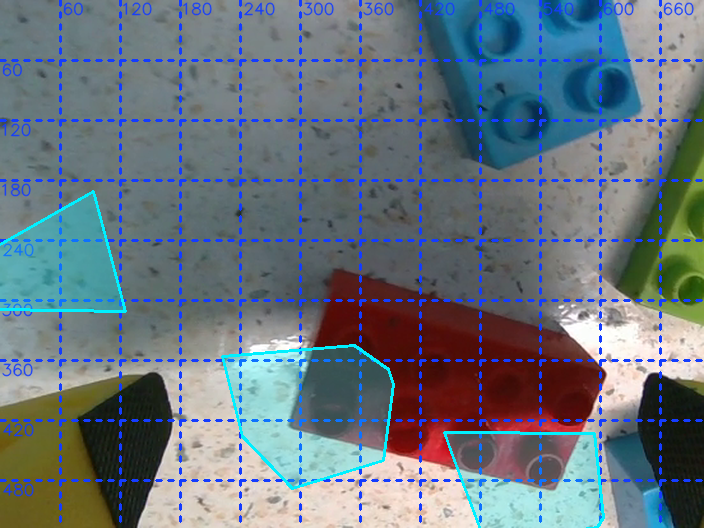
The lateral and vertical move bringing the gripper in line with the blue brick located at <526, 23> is 2.2 centimetres to the right and 6.4 centimetres up.
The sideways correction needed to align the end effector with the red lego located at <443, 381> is 0.8 centimetres to the right.
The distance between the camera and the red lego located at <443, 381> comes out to 10.3 centimetres.
